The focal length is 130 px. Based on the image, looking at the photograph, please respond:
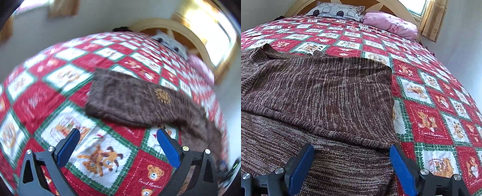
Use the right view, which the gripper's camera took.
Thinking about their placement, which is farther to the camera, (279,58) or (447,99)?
(447,99)

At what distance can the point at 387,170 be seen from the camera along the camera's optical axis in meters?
0.10

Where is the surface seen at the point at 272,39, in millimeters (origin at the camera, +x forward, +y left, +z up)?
(312, 290, 211)

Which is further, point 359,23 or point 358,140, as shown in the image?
point 359,23

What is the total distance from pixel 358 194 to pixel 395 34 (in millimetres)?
1260

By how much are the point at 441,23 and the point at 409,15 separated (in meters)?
0.47

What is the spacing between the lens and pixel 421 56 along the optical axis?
0.63 m

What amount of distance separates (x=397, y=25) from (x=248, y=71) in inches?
48.52

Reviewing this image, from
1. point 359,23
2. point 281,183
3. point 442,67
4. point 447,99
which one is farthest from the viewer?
point 359,23

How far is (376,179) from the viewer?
0.09 meters

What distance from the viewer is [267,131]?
0.10m

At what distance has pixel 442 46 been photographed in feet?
4.86

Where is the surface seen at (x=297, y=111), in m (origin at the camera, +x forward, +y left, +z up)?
(0.126, 0.072, -0.014)

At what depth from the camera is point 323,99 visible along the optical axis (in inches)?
5.98

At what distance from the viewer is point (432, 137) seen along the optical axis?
16.1 centimetres

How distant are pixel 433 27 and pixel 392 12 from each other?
574mm

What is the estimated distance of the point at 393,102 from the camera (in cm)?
17.8

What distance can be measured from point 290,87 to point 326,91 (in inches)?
2.12

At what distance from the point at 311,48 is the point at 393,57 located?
10.51 inches

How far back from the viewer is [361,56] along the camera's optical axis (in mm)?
311

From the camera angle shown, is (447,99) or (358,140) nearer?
(358,140)

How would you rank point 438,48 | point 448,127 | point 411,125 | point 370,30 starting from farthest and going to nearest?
point 438,48
point 370,30
point 448,127
point 411,125

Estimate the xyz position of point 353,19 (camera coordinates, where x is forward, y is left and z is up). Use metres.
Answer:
(1.099, 0.062, 0.801)
